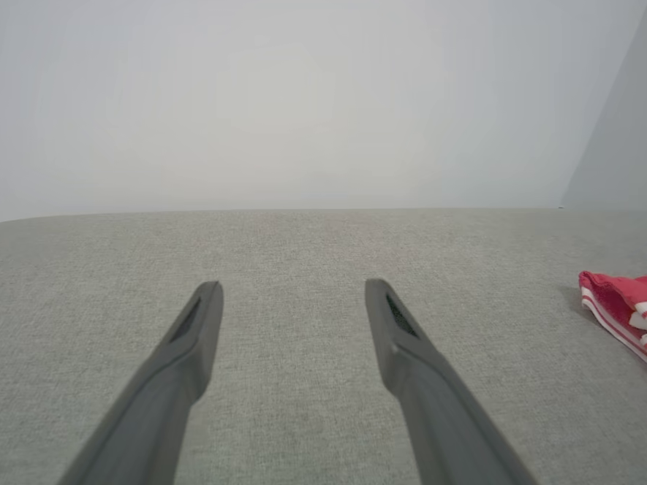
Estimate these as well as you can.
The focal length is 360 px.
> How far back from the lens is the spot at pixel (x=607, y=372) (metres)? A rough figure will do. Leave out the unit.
0.25
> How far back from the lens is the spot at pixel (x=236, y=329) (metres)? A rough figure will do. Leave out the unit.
0.25
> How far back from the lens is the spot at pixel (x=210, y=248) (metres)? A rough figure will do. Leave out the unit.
0.35
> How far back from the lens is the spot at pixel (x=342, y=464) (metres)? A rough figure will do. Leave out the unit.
0.19
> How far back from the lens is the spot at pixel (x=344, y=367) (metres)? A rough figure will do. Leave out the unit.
0.23
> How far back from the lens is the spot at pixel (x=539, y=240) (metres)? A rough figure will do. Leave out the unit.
0.40
